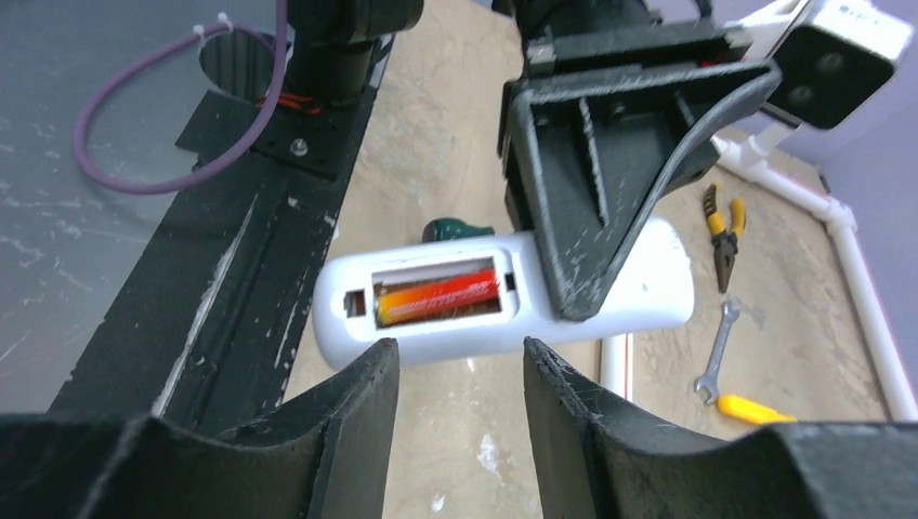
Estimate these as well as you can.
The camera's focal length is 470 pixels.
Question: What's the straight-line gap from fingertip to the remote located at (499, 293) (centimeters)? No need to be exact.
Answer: 3 cm.

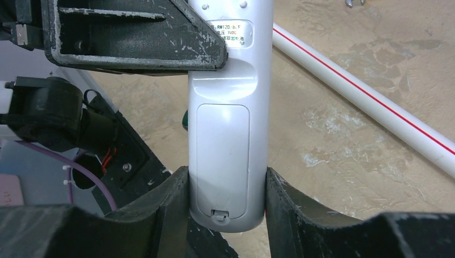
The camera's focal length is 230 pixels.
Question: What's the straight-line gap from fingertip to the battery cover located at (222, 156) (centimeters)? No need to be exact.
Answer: 3 cm.

